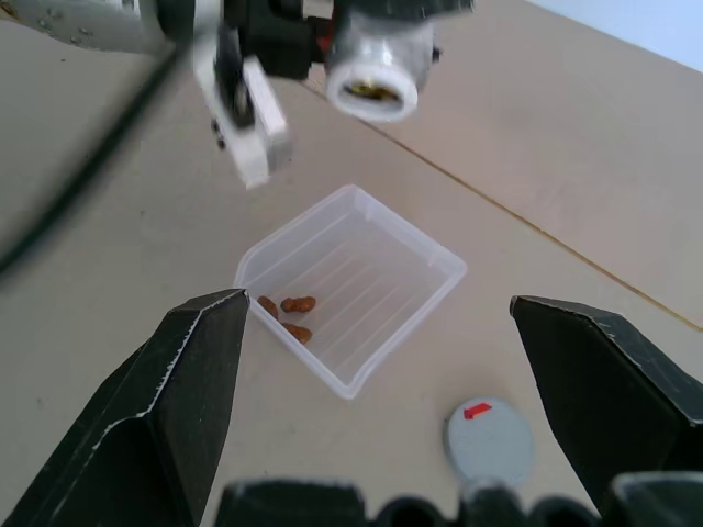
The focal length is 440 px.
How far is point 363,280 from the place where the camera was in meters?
0.301

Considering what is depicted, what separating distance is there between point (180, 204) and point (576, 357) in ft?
1.011

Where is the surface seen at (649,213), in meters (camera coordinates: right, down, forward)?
(0.255, -0.041, 0.363)

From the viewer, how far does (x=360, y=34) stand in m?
0.197

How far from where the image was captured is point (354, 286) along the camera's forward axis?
298mm

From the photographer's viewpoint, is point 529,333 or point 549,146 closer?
point 529,333

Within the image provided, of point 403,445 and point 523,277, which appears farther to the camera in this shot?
point 523,277

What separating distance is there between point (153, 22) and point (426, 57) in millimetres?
133

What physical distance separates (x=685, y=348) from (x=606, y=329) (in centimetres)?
28.5

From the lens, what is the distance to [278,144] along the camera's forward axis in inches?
6.80

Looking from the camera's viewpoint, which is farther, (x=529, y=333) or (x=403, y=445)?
(x=403, y=445)

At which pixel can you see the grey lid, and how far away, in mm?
(490, 441), 236 mm

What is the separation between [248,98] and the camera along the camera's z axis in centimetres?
17.7

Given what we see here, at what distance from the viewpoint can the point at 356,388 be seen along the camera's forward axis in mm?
245

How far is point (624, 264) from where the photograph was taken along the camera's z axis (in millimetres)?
327

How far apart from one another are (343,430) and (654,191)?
346mm

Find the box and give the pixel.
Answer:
(417, 275)

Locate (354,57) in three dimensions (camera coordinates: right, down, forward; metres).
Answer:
(0.003, -0.094, 0.197)

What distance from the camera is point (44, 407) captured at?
0.759 feet
